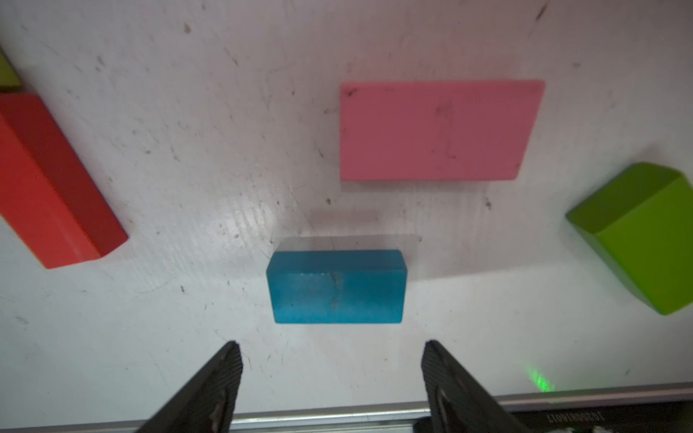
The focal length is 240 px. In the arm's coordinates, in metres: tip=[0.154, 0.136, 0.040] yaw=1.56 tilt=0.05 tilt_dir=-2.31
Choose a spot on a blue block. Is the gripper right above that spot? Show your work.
Blue block: pixel (326, 286)
Where the gripper would land: (339, 316)
Offset right in the image: about -0.006 m
Offset up in the image: about 0.016 m
Image right, in the arm's axes = (cos(yaw), sin(yaw)) = (cos(1.56), sin(1.56)) = (0.011, 1.000)
Image up, in the arm's axes = (-sin(yaw), cos(yaw)) = (-1.000, 0.011)
Move = offset right * image right + offset up * image up = -0.006 * (0.011, 1.000) + 0.016 * (-1.000, 0.011) = (-0.016, -0.006) m
Target = tip + move = (0.154, 0.136) + (-0.016, -0.006) = (0.138, 0.130) m
Length of the move = sqrt((-0.016)^2 + (-0.006)^2) = 0.017 m
Lined up (within 0.02 m)? 0.017 < 0.02, so yes
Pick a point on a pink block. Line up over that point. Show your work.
Pink block: pixel (436, 130)
Where the gripper would land: (339, 316)
Offset right in the image: about 0.030 m
Offset up in the image: about 0.077 m
Image right, in the arm's axes = (cos(yaw), sin(yaw)) = (cos(1.56), sin(1.56)) = (0.011, 1.000)
Image up, in the arm's axes = (-sin(yaw), cos(yaw)) = (-1.000, 0.011)
Move = offset right * image right + offset up * image up = 0.030 * (0.011, 1.000) + 0.077 * (-1.000, 0.011) = (-0.077, 0.031) m
Target = tip + move = (0.154, 0.136) + (-0.077, 0.031) = (0.077, 0.167) m
Length of the move = sqrt((-0.077)^2 + 0.031^2) = 0.083 m
Lined up to begin with (within 0.02 m)? 0.083 >= 0.02, so no
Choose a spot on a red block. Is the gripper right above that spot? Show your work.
Red block: pixel (54, 208)
Where the gripper would land: (339, 316)
Offset right in the image: about -0.112 m
Offset up in the image: about 0.049 m
Image right, in the arm's axes = (cos(yaw), sin(yaw)) = (cos(1.56), sin(1.56)) = (0.011, 1.000)
Image up, in the arm's axes = (-sin(yaw), cos(yaw)) = (-1.000, 0.011)
Move = offset right * image right + offset up * image up = -0.112 * (0.011, 1.000) + 0.049 * (-1.000, 0.011) = (-0.050, -0.111) m
Target = tip + move = (0.154, 0.136) + (-0.050, -0.111) = (0.104, 0.025) m
Length of the move = sqrt((-0.050)^2 + (-0.111)^2) = 0.122 m
Lined up (within 0.02 m)? 0.122 >= 0.02, so no
